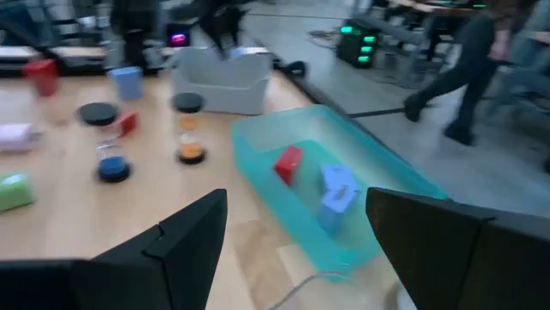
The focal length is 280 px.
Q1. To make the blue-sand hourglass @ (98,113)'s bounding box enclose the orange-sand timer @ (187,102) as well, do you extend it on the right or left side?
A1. Right.

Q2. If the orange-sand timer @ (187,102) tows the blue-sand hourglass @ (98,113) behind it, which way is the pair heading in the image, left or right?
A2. Right.

